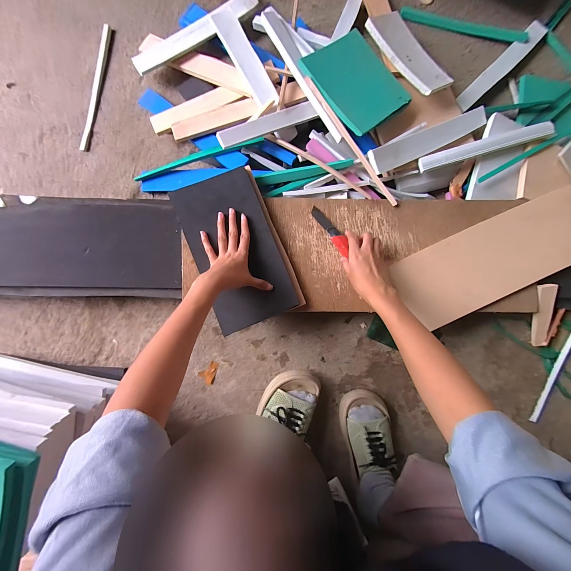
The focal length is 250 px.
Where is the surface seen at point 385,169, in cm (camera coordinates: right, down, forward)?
(19.7, -22.8, 49.2)

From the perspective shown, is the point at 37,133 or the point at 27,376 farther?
the point at 37,133

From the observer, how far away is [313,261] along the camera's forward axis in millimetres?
494

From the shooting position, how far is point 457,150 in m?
0.52

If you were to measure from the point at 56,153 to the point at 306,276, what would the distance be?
2.001ft

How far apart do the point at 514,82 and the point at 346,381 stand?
0.79 m

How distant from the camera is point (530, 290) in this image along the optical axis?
499 millimetres

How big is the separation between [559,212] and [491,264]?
161mm

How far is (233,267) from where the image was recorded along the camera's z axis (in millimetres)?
411

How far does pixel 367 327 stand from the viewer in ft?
1.84

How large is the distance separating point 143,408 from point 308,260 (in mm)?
352

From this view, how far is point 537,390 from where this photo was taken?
56.1 centimetres

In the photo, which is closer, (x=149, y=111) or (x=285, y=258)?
(x=285, y=258)

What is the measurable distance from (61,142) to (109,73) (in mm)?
189

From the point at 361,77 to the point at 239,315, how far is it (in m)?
0.52

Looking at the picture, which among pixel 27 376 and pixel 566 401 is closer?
pixel 27 376

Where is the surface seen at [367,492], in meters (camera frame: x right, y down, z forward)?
(0.154, 0.389, 0.470)

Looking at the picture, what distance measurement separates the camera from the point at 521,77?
572 millimetres

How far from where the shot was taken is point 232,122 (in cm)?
51.6

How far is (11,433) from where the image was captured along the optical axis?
1.039ft

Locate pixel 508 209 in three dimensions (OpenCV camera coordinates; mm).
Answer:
(438, -149, 492)
